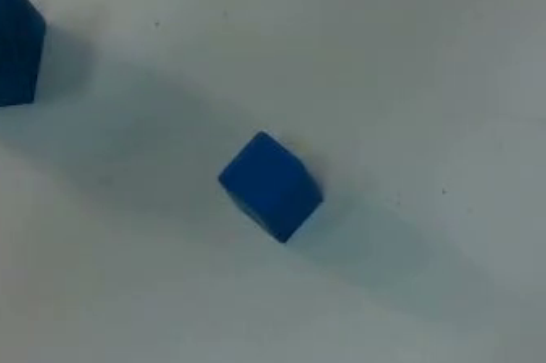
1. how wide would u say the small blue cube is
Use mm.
41 mm.
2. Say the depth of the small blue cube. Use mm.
405 mm.
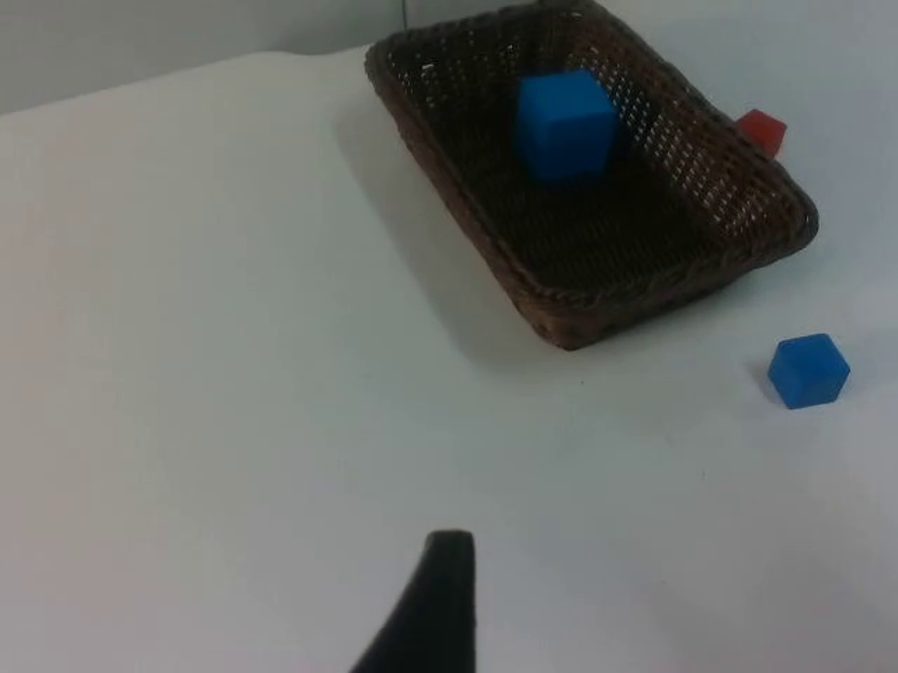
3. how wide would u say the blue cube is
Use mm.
70 mm.
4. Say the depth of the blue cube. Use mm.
562 mm.
